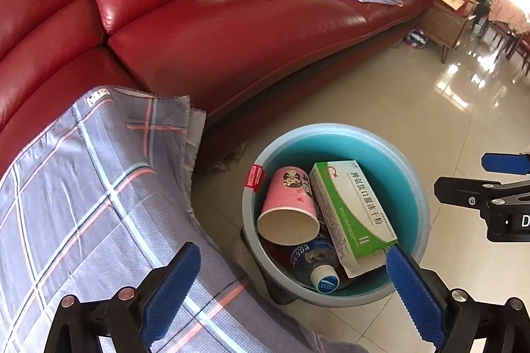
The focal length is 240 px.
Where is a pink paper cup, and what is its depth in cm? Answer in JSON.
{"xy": [287, 220], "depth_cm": 27.4}
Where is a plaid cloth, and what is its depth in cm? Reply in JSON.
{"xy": [90, 208], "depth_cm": 17.9}
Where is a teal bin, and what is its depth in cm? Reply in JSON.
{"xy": [395, 183], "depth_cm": 32.5}
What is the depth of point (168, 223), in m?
0.185
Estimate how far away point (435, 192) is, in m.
0.147
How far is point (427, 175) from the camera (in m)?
0.835
